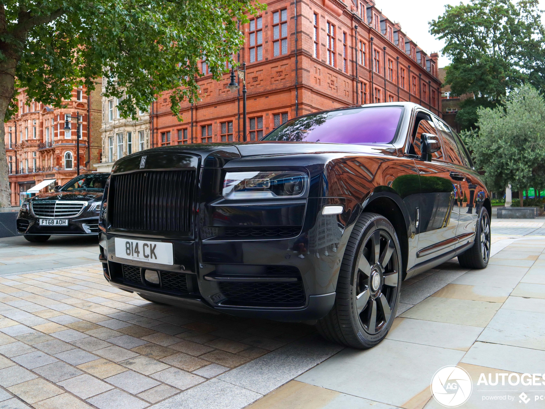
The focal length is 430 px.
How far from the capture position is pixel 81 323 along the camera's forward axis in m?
3.38

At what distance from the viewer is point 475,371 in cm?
229

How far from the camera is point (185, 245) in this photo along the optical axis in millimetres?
2396

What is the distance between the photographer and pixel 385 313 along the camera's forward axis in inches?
111

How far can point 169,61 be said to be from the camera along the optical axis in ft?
44.9

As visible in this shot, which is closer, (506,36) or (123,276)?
(123,276)

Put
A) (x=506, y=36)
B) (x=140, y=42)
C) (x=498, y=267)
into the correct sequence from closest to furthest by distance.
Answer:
(x=498, y=267) → (x=140, y=42) → (x=506, y=36)

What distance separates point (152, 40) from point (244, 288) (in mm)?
11884

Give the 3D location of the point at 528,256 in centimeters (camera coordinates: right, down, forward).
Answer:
(405, 83, 666)

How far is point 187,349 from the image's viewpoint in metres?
2.73

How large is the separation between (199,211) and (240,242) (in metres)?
0.31

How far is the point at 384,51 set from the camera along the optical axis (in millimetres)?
31856

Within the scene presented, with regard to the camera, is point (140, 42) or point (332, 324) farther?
point (140, 42)

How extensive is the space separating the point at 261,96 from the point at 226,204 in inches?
871

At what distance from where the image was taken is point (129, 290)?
2.87 metres

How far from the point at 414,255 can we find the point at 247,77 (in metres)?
22.6

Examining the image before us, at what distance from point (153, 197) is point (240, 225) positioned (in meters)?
0.71

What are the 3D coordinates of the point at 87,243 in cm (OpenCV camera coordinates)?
(-416, 87, 961)

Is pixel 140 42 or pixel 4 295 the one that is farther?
pixel 140 42

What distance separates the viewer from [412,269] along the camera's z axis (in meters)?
3.25

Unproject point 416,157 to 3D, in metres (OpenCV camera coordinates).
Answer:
(1.19, -0.39, 3.50)

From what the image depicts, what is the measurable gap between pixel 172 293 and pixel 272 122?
69.4 feet

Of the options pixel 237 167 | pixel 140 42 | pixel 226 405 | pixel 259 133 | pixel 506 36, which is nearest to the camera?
pixel 226 405
